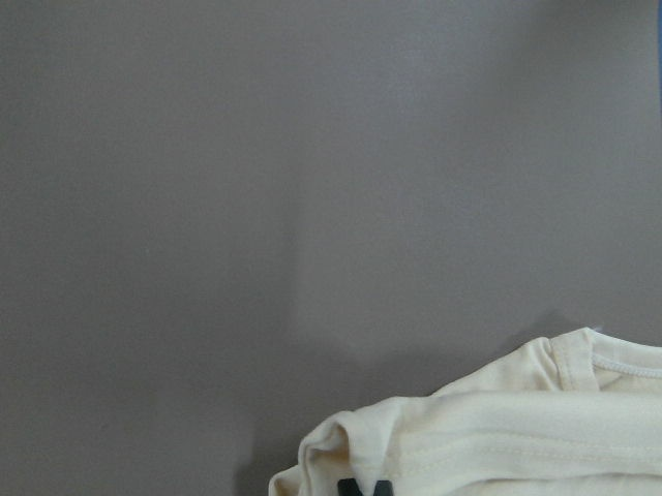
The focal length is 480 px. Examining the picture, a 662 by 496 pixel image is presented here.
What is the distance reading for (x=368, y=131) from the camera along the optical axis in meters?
0.22

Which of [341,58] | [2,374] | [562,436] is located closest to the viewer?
[2,374]

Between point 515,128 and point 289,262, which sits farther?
point 515,128

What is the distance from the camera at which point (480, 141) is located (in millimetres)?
237

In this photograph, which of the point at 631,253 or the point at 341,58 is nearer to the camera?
the point at 341,58

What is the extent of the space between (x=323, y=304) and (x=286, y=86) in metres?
0.10

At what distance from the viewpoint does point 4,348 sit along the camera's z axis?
168mm

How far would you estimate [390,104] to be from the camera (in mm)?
227

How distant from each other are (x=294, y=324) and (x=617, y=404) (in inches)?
5.67

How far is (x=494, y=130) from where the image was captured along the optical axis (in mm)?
240

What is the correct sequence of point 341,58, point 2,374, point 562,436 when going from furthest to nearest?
point 341,58
point 562,436
point 2,374

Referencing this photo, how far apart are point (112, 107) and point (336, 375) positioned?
0.465ft

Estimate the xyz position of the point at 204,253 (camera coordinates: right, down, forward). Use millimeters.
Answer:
(-51, 1, 192)

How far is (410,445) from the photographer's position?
0.18 metres

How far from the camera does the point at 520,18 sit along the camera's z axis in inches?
10.17

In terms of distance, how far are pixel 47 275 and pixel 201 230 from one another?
0.06 m

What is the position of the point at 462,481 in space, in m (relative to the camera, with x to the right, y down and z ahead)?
(0.052, 0.092, 0.191)

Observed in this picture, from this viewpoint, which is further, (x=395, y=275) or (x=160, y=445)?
(x=395, y=275)

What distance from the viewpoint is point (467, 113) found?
0.780ft

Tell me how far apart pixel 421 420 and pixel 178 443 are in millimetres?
92

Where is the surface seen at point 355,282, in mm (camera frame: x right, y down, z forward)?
(10, 14, 206)

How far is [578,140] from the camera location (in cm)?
25.2

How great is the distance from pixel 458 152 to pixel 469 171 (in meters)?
0.01
